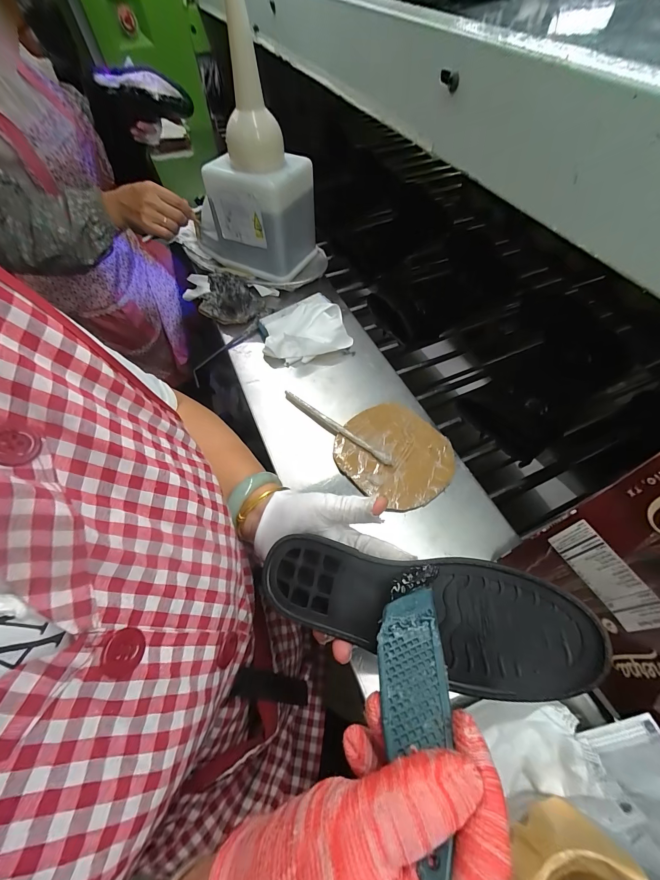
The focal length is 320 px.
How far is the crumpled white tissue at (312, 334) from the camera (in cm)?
55.6
